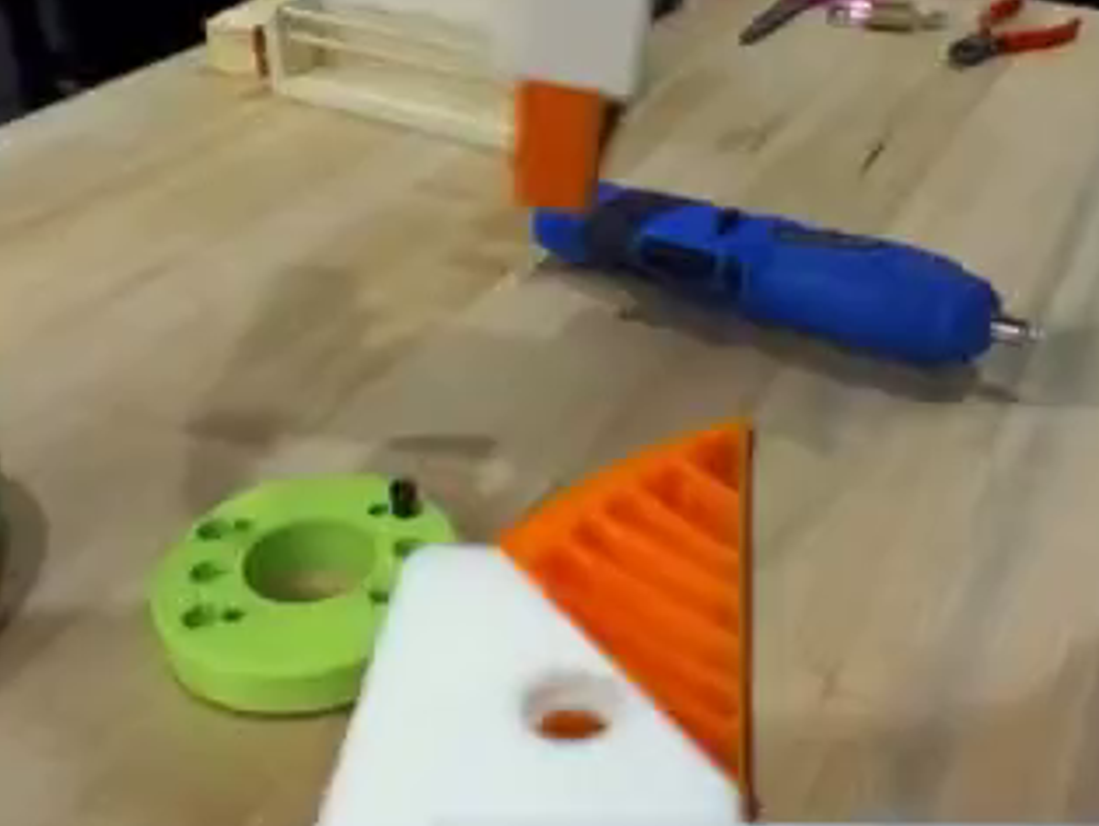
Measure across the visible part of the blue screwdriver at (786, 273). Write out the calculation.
Real size ≈ 4.0 cm
Endpoints: (774, 322), (798, 227)
Apparent size = √((798 - 774)² + (322 - 227)²) = 98 px
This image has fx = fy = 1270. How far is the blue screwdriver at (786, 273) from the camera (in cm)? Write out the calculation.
Distance = focal length × real size / apparent size = 1270 × 4.0 / 98 = 51.8 cm
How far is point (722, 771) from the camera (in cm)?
13.0
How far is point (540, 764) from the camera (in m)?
0.125
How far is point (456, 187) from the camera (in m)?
0.639
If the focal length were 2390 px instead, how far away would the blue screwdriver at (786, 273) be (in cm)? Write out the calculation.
Distance = focal length × real size / apparent size = 2390 × 4.0 / 98 = 97.6 cm
